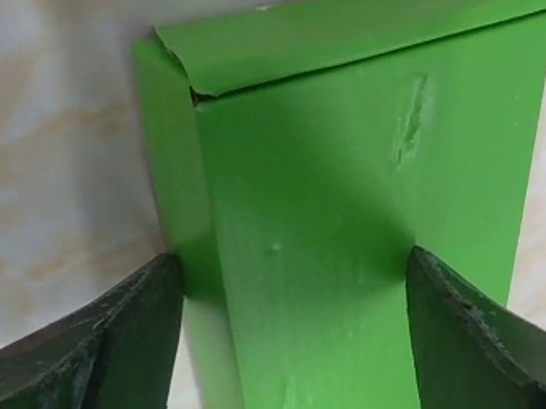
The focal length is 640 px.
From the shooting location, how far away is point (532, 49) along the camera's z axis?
5.23 inches

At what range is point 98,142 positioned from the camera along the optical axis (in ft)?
0.43

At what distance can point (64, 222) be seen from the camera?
0.14 m

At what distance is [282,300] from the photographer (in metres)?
0.14

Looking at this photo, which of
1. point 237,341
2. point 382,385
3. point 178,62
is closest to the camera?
point 178,62

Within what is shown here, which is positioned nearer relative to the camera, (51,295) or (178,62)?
(178,62)

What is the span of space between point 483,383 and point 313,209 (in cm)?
5.1

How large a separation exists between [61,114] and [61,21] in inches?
0.71

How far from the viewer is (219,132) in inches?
4.28

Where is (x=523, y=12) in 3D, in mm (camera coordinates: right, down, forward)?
(52, -40, 127)

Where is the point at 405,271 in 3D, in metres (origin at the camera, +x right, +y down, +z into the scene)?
(0.031, 0.015, 0.148)

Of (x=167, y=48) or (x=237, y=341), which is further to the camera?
(x=237, y=341)

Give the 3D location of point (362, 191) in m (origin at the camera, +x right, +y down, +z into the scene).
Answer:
(0.018, -0.003, 0.130)

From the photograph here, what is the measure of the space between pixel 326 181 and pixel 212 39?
0.03m

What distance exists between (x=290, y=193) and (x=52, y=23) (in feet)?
0.17

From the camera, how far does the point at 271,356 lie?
142mm

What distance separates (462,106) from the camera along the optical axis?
0.13 m

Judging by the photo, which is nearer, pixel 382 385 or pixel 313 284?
pixel 313 284

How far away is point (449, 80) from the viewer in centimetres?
12.6

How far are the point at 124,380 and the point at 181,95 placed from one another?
0.05m

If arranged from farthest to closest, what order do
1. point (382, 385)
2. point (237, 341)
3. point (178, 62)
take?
1. point (382, 385)
2. point (237, 341)
3. point (178, 62)

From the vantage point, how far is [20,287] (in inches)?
5.52
